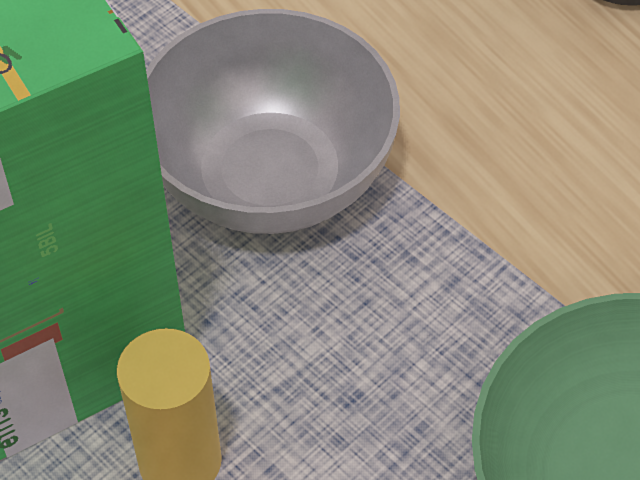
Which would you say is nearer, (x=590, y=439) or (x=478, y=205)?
(x=590, y=439)

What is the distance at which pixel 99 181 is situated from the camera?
1.636ft

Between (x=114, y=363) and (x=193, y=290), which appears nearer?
(x=114, y=363)

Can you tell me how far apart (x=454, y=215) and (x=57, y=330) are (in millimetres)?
210

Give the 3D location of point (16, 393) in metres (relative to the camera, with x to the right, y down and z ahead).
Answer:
(-0.120, 0.060, 0.569)

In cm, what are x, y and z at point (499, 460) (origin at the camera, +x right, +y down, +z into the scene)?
(7.2, 8.9, 58.0)

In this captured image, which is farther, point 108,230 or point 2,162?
point 108,230

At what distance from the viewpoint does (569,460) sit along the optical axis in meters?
0.60

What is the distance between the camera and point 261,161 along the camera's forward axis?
68.6 cm

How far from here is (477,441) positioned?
0.57 m

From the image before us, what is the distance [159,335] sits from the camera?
0.55 meters

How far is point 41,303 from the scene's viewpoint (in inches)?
21.00

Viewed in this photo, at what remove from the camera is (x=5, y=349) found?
54.3cm

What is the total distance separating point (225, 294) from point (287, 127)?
97 millimetres

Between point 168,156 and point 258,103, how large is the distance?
0.193 feet

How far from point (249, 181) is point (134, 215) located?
16.0cm

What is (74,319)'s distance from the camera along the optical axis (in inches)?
21.75
